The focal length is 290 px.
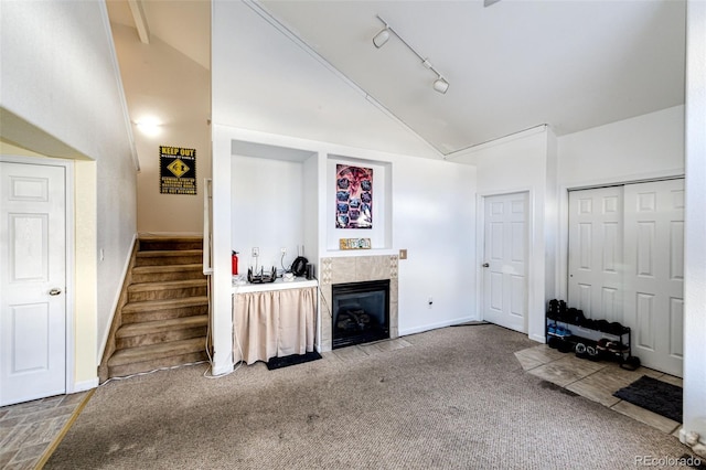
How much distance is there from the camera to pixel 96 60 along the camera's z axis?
9.32 ft

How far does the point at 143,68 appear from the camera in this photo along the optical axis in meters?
5.59

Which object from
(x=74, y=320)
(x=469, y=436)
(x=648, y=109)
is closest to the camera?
(x=469, y=436)

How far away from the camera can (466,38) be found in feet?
9.91

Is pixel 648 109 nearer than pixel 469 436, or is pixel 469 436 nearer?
pixel 469 436

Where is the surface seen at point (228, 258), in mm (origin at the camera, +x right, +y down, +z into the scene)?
(-1316, 251, 3070)

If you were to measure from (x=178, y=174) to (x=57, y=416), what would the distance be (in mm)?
4727

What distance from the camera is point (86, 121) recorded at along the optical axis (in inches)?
102

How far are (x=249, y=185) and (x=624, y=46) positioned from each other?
4063 mm

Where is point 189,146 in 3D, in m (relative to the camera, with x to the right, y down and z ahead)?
(-3.42, -1.85, 6.04)

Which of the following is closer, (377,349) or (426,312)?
(377,349)

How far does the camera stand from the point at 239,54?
11.0ft

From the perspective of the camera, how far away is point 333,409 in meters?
2.40

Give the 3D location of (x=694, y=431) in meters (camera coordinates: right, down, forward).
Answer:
(2.39, 1.38, 2.02)

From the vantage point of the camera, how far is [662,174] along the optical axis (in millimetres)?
3096

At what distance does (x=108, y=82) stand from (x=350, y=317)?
3.96 m

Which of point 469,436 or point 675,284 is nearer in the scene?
point 469,436

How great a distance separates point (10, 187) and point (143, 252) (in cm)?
212

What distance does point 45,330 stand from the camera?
2543 millimetres

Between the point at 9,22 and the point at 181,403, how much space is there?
2758 mm

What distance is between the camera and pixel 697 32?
2.01m

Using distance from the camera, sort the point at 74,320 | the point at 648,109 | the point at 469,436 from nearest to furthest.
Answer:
1. the point at 469,436
2. the point at 74,320
3. the point at 648,109

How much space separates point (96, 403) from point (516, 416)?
3.50 metres
